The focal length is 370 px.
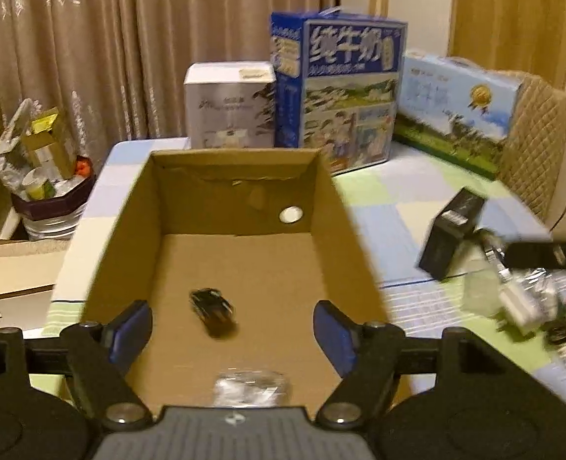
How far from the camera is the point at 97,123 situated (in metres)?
1.481

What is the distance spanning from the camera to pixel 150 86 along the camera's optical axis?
1397 mm

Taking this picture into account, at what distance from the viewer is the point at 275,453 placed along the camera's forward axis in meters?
0.052

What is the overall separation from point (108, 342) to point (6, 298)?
68.5cm

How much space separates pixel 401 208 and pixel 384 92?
8.16 inches

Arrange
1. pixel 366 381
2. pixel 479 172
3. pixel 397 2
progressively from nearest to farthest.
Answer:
pixel 366 381 → pixel 479 172 → pixel 397 2

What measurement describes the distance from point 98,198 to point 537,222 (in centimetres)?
79.6

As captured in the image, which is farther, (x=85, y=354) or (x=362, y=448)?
(x=85, y=354)

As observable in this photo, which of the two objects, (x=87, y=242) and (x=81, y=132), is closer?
(x=87, y=242)

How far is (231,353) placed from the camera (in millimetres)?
358

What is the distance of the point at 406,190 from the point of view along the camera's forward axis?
0.638 meters

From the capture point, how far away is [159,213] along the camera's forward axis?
465 millimetres

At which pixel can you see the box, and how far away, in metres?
(348, 230), 0.342 metres

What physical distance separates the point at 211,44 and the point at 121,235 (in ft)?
4.388

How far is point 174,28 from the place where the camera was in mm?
1326

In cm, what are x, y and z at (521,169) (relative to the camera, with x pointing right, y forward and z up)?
(69.6, 89.7, 16.3)

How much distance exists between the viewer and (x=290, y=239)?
50.5 cm

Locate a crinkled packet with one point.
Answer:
(252, 387)

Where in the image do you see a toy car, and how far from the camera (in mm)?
[213, 313], 382 mm

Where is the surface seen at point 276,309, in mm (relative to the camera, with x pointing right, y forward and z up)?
(-6, 409, -89)
